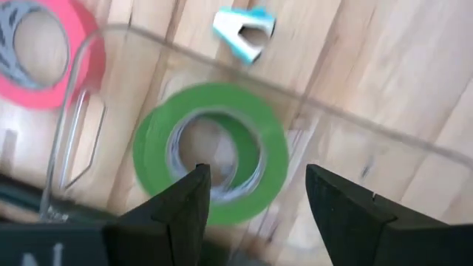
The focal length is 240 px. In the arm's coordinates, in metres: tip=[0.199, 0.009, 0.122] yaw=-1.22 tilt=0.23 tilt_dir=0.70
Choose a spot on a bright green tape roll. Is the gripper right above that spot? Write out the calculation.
Bright green tape roll: at (212, 96)
Where the gripper would land: (259, 145)
Offset right in the picture ≈ -0.038 m
Offset up in the picture ≈ 0.039 m
Picture right, in the arm's axes = (cos(yaw), sin(yaw)) = (cos(-1.22), sin(-1.22)) = (0.344, -0.939)
Picture up, in the arm's axes = (-sin(yaw), cos(yaw)) = (0.939, 0.344)
Move = offset right × picture right + offset up × picture up = -0.038 × (0.344, -0.939) + 0.039 × (0.939, 0.344) = (0.024, 0.049) m
Target = tip + move = (0.199, 0.009) + (0.024, 0.049) = (0.223, 0.058) m
Length of the move = √(0.024² + 0.049²) = 0.055 m
Lined up (within 0.02 m)? 0.055 ≥ 0.02, so no
